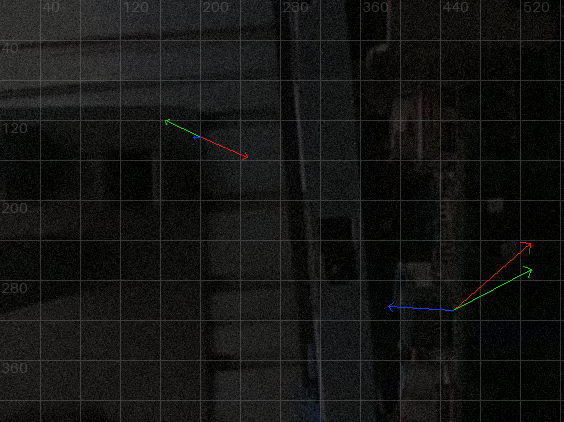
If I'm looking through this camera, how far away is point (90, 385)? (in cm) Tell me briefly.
About 41 cm.
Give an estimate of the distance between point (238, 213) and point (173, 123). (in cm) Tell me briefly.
About 5 cm.
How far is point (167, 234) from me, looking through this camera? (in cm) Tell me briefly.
Somewhere near 41 cm.
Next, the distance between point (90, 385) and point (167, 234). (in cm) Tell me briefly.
Best guess: 9 cm.
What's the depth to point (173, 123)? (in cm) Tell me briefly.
Point (173, 123) sits about 41 cm away.
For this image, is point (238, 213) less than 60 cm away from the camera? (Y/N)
Y
